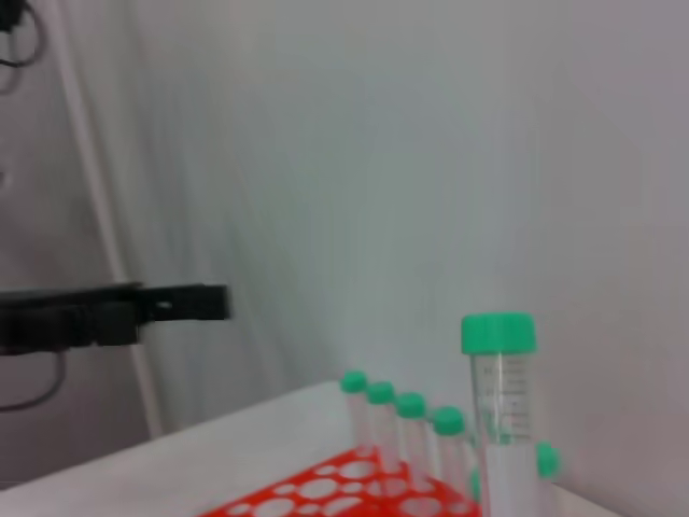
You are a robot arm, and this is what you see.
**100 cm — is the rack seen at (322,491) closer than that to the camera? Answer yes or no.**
Yes.

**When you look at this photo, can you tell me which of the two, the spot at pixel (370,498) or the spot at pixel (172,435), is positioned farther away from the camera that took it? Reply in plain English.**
Of the spot at pixel (370,498) and the spot at pixel (172,435), the more remote from the camera is the spot at pixel (172,435).

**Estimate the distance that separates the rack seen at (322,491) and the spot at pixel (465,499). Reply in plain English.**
The vector from the rack seen at (322,491) to the spot at pixel (465,499) has a length of 11.8 cm.

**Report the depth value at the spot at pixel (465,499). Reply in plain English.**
The spot at pixel (465,499) lies at roughly 44.0 cm from the camera.

